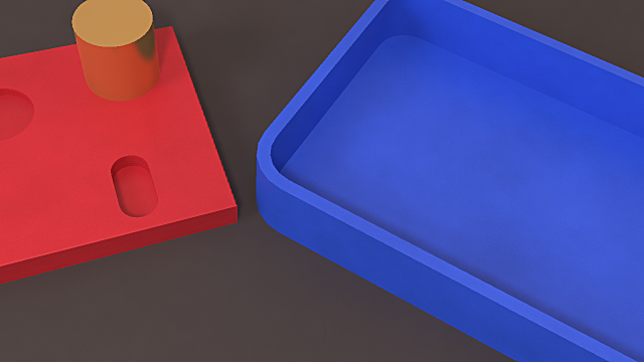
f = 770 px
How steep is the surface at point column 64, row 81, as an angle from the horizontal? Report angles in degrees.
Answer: 0
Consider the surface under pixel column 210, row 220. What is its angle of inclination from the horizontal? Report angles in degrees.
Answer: 90
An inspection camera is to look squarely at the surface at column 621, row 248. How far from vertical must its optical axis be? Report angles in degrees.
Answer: 0
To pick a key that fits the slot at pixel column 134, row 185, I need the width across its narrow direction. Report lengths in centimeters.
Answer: 2
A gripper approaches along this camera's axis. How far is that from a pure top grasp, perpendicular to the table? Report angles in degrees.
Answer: 36
